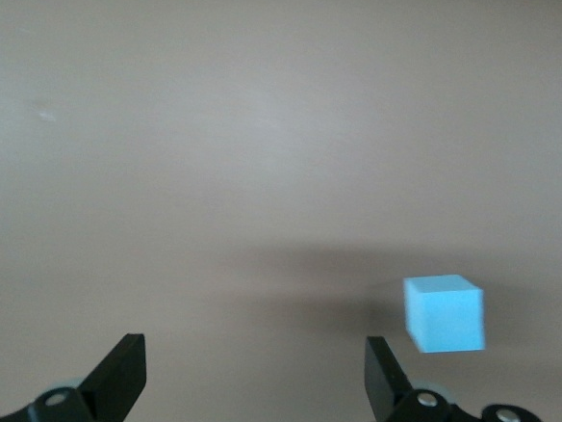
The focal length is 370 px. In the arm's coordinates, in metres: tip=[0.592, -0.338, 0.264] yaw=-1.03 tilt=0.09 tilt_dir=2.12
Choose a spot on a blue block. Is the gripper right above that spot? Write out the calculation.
Blue block: pixel (445, 312)
Spot straight below the gripper: (293, 234)
Error right in the picture: about 0.153 m
Error up in the picture: about -0.068 m
Picture right, in the arm's axes = (cos(yaw), sin(yaw)) = (cos(-1.03), sin(-1.03)) = (0.515, -0.857)
Picture up, in the arm's axes = (-sin(yaw), cos(yaw)) = (0.857, 0.515)
Move = error right * picture right + error up * picture up = 0.153 * (0.515, -0.857) + (-0.068) * (0.857, 0.515) = (0.021, -0.166) m
Target = tip + move = (0.592, -0.338) + (0.021, -0.166) = (0.613, -0.504) m
Length of the move = sqrt(0.021^2 + (-0.166)^2) = 0.167 m
Lined up (within 0.02 m)? 0.167 >= 0.02, so no
